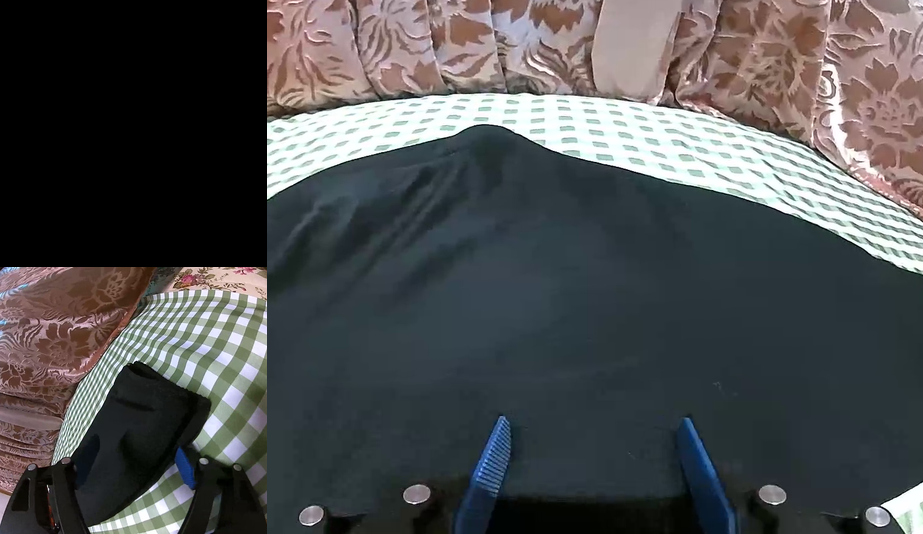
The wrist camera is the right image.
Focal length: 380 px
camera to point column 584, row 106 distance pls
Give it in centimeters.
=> Seen from the camera, point column 584, row 106 lies at a depth of 41.1 cm.
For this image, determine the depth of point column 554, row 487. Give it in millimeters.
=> The camera is separated from point column 554, row 487 by 108 mm.
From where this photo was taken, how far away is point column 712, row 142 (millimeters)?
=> The distance between the lens and point column 712, row 142 is 407 mm.
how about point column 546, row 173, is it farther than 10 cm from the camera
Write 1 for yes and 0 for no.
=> 1
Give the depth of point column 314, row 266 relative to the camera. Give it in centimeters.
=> The distance between the lens and point column 314, row 266 is 15.0 cm.
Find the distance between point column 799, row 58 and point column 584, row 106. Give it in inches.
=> The real-world distance between point column 799, row 58 and point column 584, row 106 is approximately 11.7 in.
